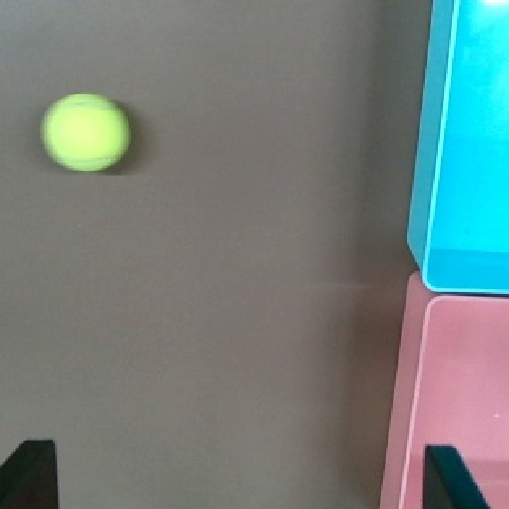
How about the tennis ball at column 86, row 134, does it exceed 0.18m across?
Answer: No
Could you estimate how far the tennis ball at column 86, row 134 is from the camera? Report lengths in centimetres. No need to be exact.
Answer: 53cm, roughly.
